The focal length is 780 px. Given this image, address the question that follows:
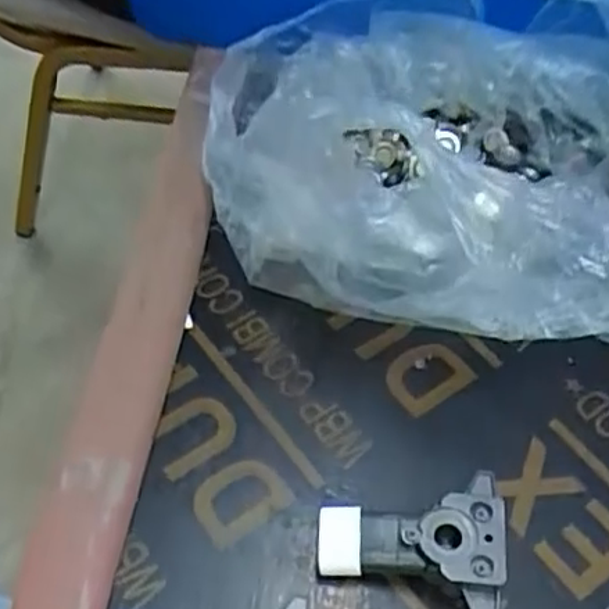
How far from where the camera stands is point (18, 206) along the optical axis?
1.226m

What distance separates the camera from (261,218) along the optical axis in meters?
0.339

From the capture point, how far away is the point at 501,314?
29.6 centimetres

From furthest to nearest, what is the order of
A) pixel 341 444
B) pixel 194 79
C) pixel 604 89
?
1. pixel 194 79
2. pixel 604 89
3. pixel 341 444

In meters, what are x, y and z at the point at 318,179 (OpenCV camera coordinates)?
(0.005, -0.047, 0.309)

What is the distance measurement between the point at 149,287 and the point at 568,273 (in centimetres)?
20.2

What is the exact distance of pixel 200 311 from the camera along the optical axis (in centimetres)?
34.9

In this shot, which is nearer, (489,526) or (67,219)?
(489,526)

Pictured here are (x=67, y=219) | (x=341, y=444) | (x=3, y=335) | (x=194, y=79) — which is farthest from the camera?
(x=67, y=219)

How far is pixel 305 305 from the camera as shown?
34.6 centimetres

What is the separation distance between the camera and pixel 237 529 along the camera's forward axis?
0.967ft

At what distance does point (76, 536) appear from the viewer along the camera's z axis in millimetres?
281

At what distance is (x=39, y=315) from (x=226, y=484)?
39.11 inches

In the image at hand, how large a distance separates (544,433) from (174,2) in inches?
17.04

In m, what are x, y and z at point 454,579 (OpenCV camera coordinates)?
(0.052, 0.095, 0.262)

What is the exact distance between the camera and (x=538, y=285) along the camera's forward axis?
275 mm

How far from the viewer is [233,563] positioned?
288 millimetres

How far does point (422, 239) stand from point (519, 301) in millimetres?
54

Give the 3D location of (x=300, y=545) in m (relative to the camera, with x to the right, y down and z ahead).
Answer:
(-0.002, 0.092, 0.291)

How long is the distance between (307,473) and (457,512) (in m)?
0.064

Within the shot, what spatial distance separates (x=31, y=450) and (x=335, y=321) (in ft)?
2.761

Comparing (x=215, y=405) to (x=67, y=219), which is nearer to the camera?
(x=215, y=405)

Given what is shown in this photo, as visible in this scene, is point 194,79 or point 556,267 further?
point 194,79
